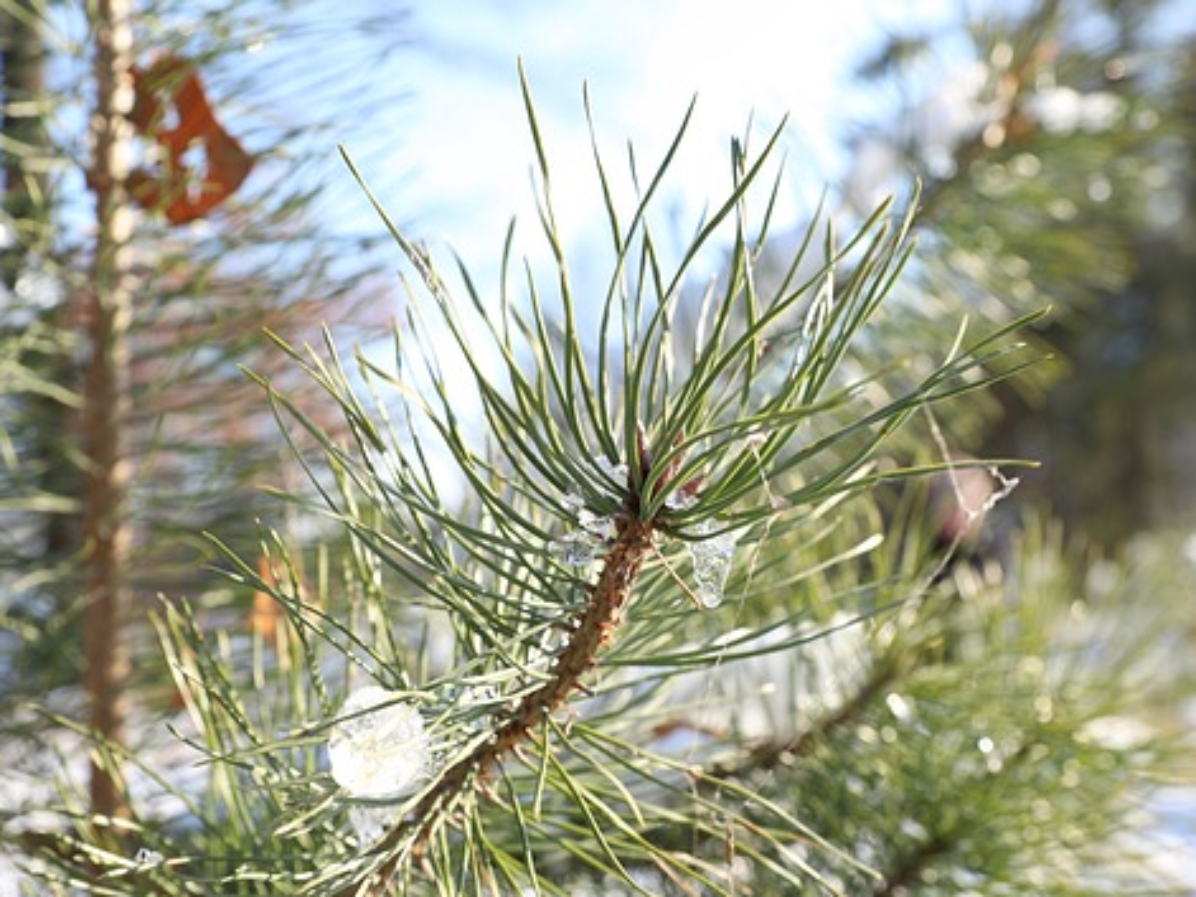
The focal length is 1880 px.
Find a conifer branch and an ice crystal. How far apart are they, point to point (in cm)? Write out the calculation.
Conifer branch: at (460, 778), depth ≈ 29.0 cm
Ice crystal: at (377, 745), depth ≈ 26.8 cm
Difference across the image ≈ 1.2 cm
Depth difference = 29.0 - 26.8 = 2.2 cm
Distance = √(difference across the image² + depth difference²) = √(1.2² + 2.2²) = 2.5 cm
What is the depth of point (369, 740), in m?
0.269
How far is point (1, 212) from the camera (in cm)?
37.9
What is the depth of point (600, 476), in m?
0.261
